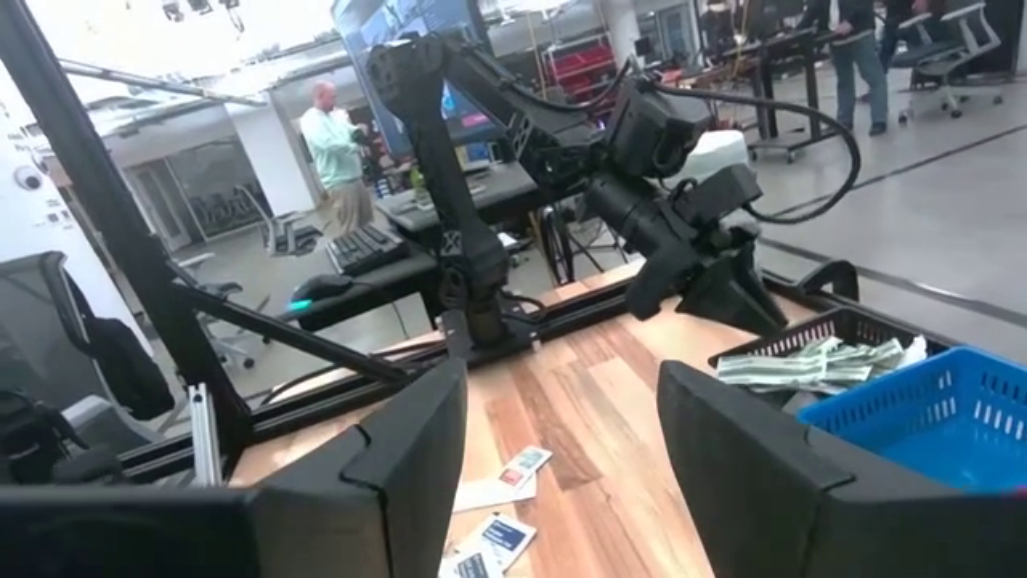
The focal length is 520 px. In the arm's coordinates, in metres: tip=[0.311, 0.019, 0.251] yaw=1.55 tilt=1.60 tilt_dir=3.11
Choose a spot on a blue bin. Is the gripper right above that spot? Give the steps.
Blue bin: pixel (936, 416)
Going straight down, the gripper lands: below the picture
Error right in the picture ~ 0.255 m
Error up in the picture ~ 0.251 m
Picture right, in the arm's axes = (cos(yaw), sin(yaw)) = (cos(1.55), sin(1.55)) = (0.021, 1.000)
Picture up, in the arm's axes = (-sin(yaw), cos(yaw)) = (-1.000, 0.021)
Move = error right * picture right + error up * picture up = 0.255 * (0.021, 1.000) + 0.251 * (-1.000, 0.021) = (-0.246, 0.260) m
New position = tip + move = (0.311, 0.019) + (-0.246, 0.260) = (0.065, 0.279) m
Length of the move = sqrt((-0.246)**2 + 0.260**2) = 0.358 m
Lined up (within 0.02 m)? 0.358 >= 0.02, so no
